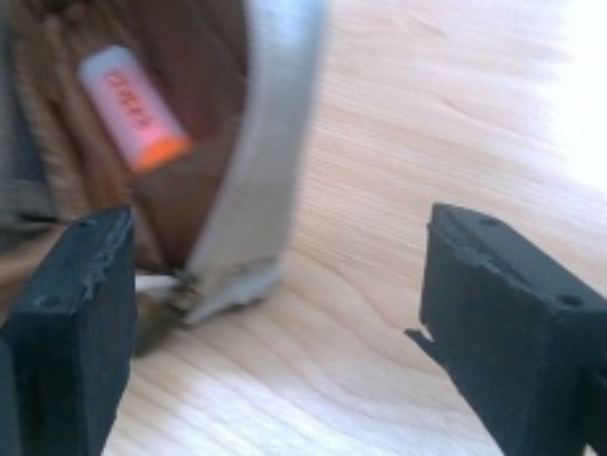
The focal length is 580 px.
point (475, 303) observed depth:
3.5 inches
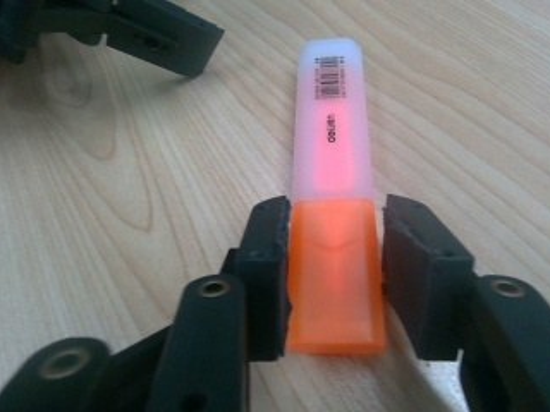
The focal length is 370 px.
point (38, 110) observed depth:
6.7 inches
